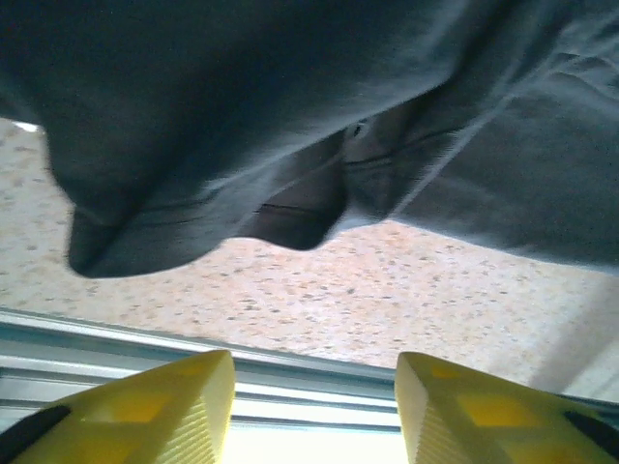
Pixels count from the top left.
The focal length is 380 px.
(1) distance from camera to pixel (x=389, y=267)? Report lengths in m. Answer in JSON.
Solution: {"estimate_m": 0.229}
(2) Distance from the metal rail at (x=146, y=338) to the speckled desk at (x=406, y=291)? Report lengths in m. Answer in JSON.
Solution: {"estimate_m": 0.162}
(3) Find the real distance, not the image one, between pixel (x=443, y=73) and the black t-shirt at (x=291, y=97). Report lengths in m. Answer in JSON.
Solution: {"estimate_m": 0.054}
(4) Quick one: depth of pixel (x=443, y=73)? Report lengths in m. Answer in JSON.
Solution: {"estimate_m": 0.130}
